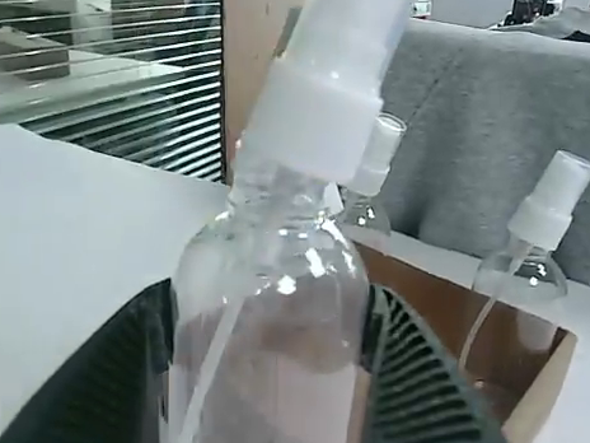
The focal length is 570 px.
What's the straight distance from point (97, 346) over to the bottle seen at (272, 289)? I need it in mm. Estimated: 35mm.
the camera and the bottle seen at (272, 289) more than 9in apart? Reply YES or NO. NO
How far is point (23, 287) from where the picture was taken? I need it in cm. About 38.8cm from the camera.
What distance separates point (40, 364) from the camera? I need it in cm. It's 32.4cm away.
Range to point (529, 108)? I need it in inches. Point (529, 108) sits about 16.7in away.
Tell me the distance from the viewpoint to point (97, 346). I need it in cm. 10.5cm.
